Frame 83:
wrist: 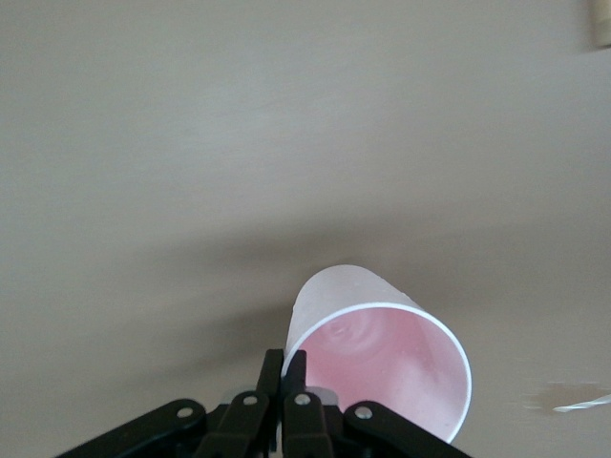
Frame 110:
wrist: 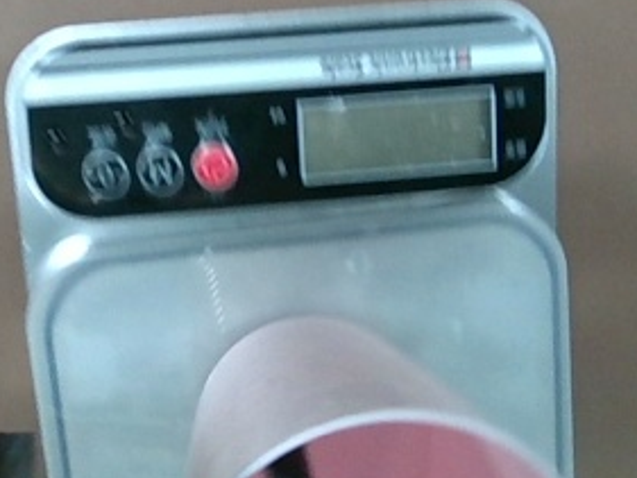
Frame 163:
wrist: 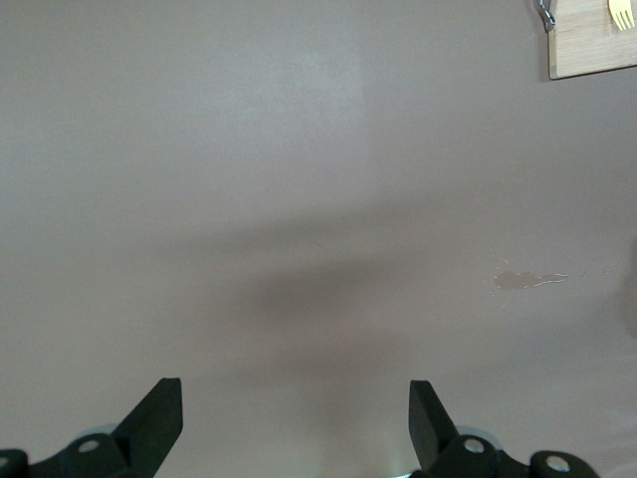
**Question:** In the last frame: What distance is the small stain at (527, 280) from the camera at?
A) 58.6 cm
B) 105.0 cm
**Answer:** A

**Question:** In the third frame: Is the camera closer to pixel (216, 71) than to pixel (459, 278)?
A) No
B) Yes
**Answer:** B

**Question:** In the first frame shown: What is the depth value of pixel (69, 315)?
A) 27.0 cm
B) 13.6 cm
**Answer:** A

